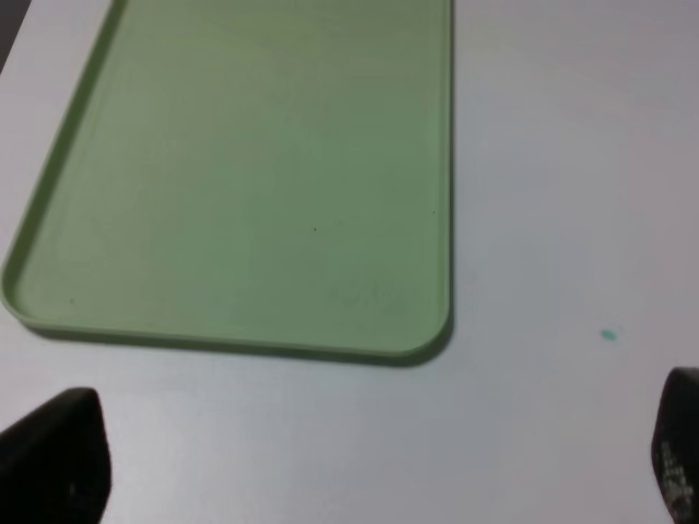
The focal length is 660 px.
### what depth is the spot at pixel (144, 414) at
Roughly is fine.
36 cm

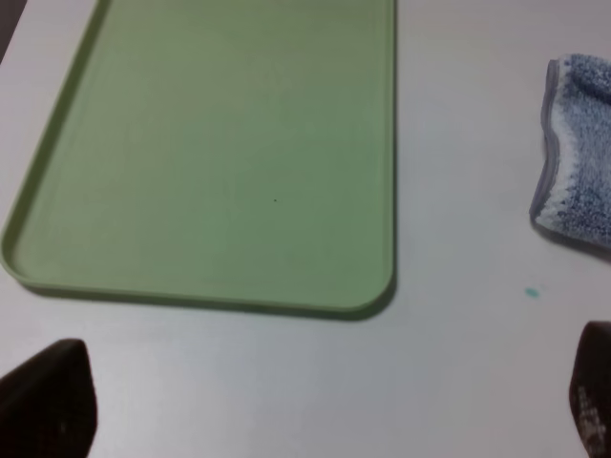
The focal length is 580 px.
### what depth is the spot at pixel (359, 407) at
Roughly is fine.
35 cm

